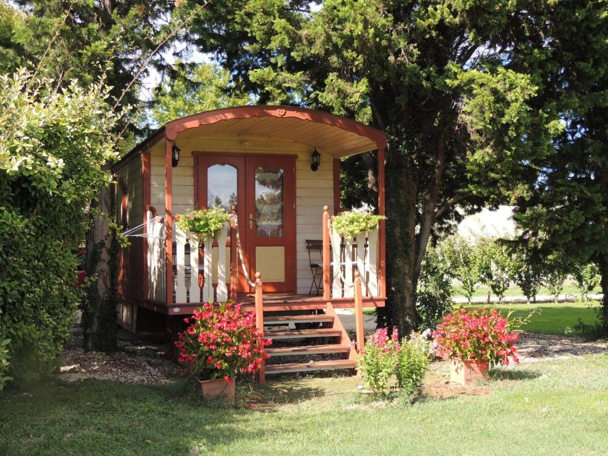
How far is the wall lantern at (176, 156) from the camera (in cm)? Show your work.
Edges: (174, 142), (174, 167)
True size ≈ 38.2 cm
Size in pixels = 167 − 142 = 25 px
Focal length ≈ 650 px
Depth = focal length × true size ÷ size in pixels = 650 × 38.2 ÷ 25 = 993.2 cm
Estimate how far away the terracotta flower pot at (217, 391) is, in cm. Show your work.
Edges: (199, 390), (235, 390)
True size ≈ 37.9 cm
Size in pixels = 235 − 199 = 36 px
Depth = focal length × true size ÷ size in pixels = 650 × 37.9 ÷ 36 = 684.3 cm
